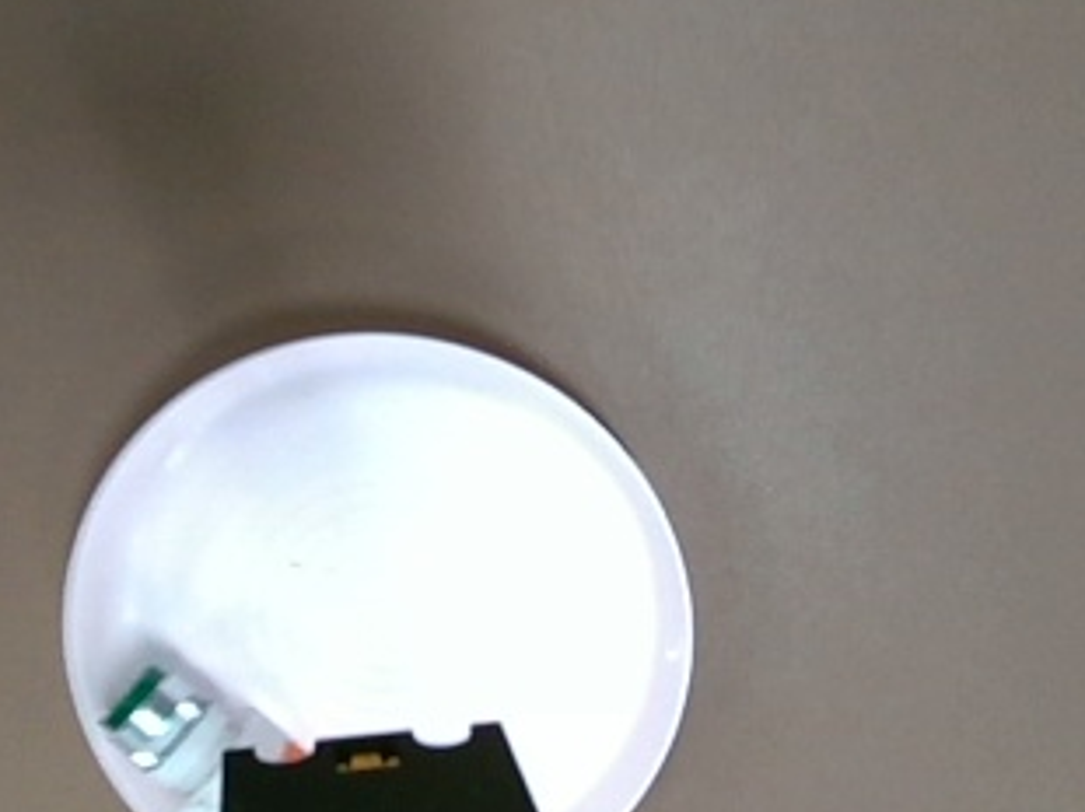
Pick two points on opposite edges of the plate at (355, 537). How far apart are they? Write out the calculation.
Real size ~ 18.4 cm
Edges: (68, 591), (687, 596)
Size in pixels = sqrt((687 - 68)**2 + (596 - 591)**2) = 619 px
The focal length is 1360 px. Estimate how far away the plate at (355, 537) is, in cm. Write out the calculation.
Depth = focal length * real size / size in pixels = 1360 * 18.4 / 619 = 40.4 cm
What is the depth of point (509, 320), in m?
0.398
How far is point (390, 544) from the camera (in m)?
0.408
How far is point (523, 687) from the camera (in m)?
0.416
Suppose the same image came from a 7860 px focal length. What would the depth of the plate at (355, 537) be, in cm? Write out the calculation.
Depth = focal length * real size / size in pixels = 7860 * 18.4 / 619 = 233.6 cm
